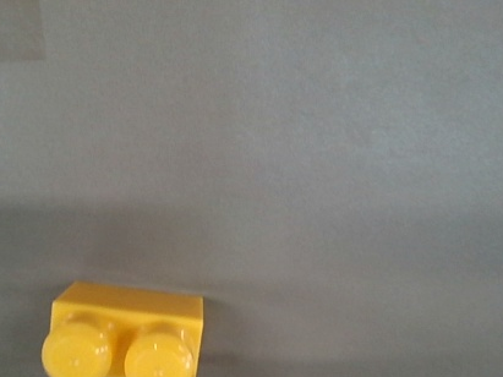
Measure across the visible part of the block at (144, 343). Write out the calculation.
True span ≈ 5.9 cm
Endpoints: (49, 332), (198, 350)
Apparent span = √((198 - 49)² + (350 - 332)²) = 150 px
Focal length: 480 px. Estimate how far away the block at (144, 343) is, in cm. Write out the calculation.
Distance from the camera = focal length × true span / apparent span = 480 × 5.9 / 150 = 18.9 cm
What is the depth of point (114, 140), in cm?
21.7
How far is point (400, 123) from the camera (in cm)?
21.9
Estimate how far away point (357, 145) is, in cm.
22.0
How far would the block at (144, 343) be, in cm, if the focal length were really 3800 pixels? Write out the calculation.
Distance from the camera = focal length × true span / apparent span = 3800 × 5.9 / 150 = 149.5 cm
